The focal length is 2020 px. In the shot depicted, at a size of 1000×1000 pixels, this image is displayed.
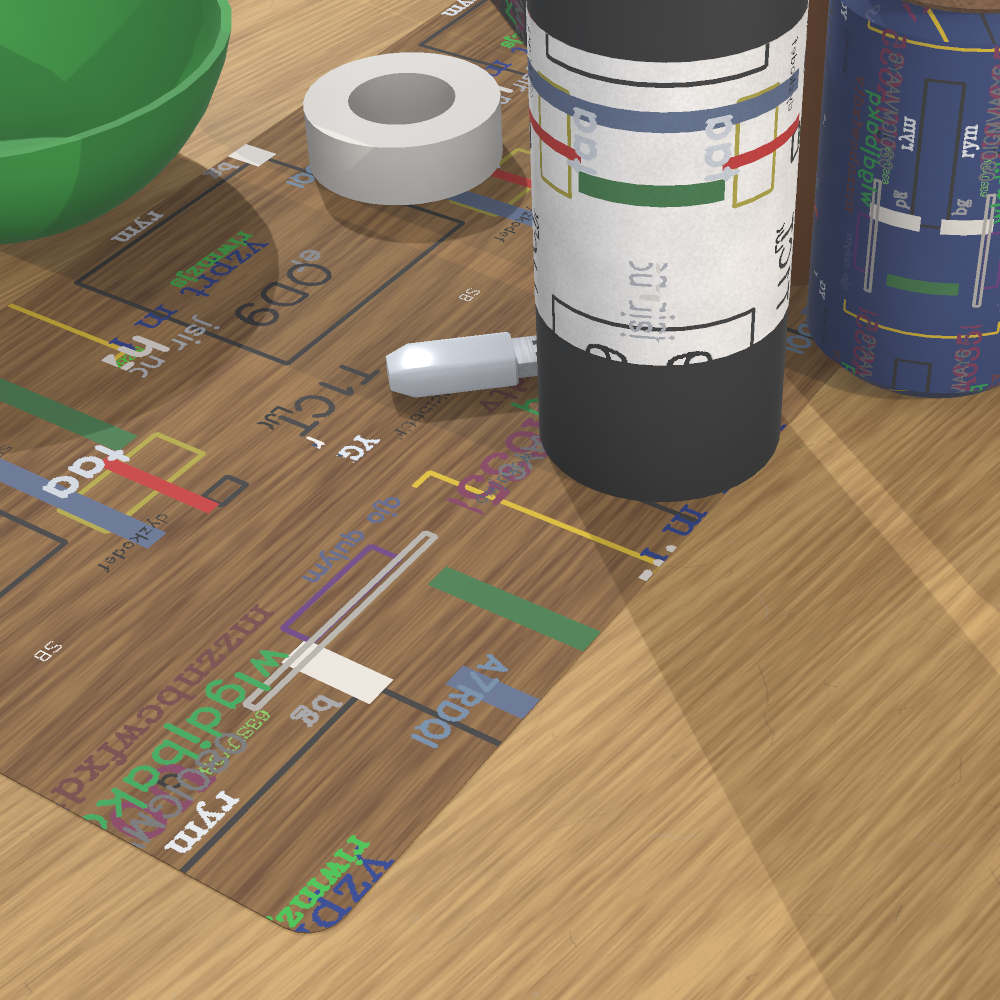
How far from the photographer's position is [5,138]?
2.036 feet

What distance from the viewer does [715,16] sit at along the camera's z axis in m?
0.402

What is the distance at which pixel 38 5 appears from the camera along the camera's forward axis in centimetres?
63.3

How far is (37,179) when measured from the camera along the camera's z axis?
53.2 centimetres

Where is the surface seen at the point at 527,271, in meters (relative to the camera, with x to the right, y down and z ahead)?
(0.008, -0.063, 0.560)

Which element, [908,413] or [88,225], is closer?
[908,413]

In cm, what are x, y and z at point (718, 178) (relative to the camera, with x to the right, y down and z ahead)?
(4.6, -6.8, 42.6)

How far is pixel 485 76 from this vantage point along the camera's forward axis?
609mm

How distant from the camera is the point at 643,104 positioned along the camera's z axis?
414mm

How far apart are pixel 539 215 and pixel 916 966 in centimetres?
18.3

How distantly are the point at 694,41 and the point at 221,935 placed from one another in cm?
19.9

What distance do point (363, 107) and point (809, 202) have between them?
0.152 metres

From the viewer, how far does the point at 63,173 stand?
53.4cm

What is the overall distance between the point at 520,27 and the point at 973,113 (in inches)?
9.64

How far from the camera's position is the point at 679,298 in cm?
44.4

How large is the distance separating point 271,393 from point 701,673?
14.7 cm

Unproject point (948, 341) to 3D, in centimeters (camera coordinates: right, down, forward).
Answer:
(10.9, -3.8, 49.0)

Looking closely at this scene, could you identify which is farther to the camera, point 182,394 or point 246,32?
point 246,32

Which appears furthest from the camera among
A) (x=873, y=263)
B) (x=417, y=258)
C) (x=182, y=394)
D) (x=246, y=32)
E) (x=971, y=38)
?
(x=246, y=32)

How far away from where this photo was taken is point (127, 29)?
62.6cm

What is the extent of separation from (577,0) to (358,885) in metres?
0.181

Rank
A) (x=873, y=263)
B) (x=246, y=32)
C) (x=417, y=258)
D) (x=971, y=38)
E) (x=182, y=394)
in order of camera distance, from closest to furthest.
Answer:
(x=971, y=38)
(x=873, y=263)
(x=182, y=394)
(x=417, y=258)
(x=246, y=32)
